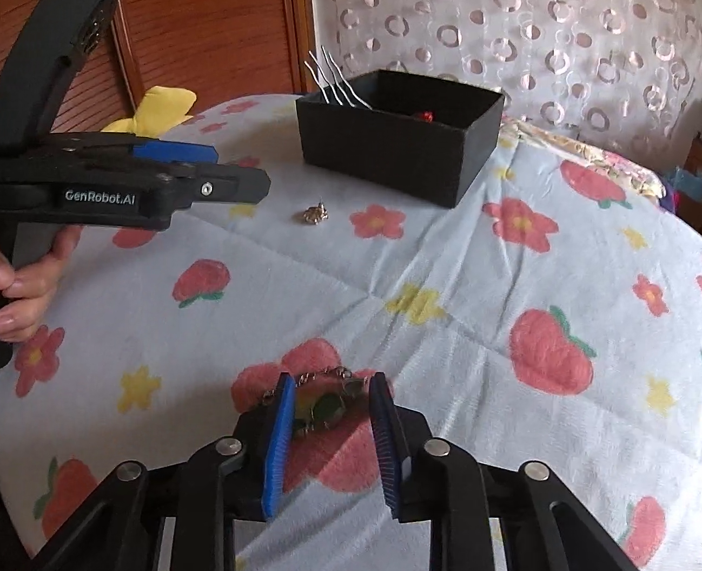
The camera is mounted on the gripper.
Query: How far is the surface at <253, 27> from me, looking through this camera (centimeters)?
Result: around 87.1 centimeters
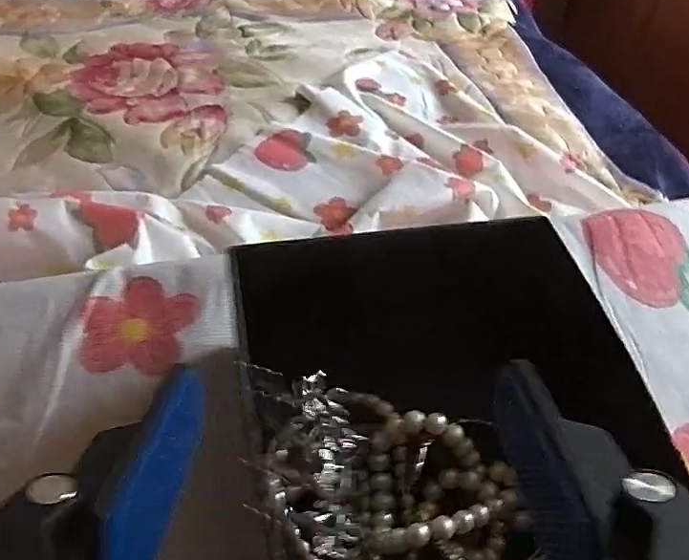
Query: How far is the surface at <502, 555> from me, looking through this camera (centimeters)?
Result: around 17.8 centimeters
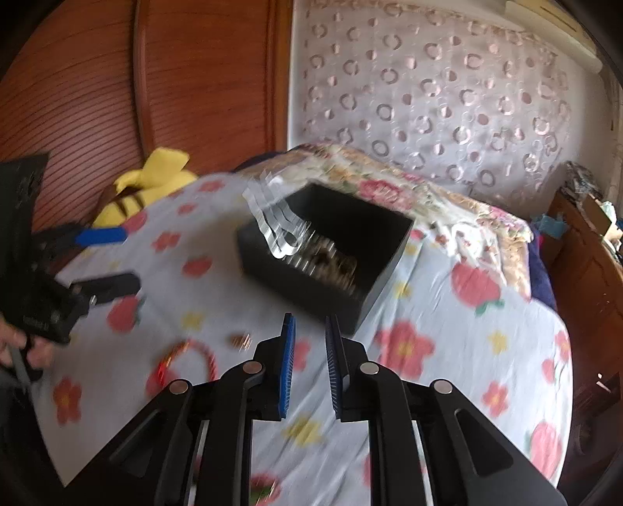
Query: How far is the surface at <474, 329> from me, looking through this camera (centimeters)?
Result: around 19.7 centimeters
